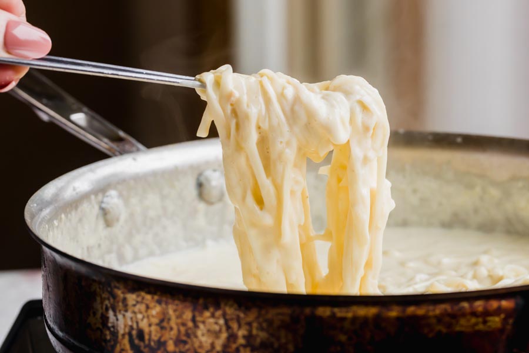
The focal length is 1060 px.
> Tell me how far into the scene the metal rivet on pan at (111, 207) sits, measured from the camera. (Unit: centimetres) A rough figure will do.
Approx. 44 cm.
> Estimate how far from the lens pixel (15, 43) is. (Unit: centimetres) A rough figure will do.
Approx. 36 cm.
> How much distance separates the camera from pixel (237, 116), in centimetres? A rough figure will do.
Approx. 37 cm.
